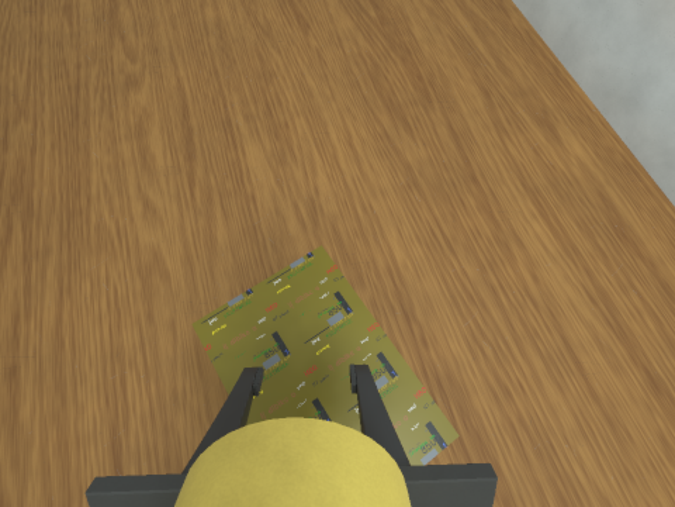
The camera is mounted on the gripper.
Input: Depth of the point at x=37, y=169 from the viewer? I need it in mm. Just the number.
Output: 371
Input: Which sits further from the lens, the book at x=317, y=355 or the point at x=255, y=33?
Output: point at x=255, y=33
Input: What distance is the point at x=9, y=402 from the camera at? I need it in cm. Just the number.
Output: 28.5
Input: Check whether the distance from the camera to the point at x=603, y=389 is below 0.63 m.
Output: Yes
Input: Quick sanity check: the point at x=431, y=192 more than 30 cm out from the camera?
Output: Yes
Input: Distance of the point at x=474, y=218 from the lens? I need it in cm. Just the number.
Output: 35.3
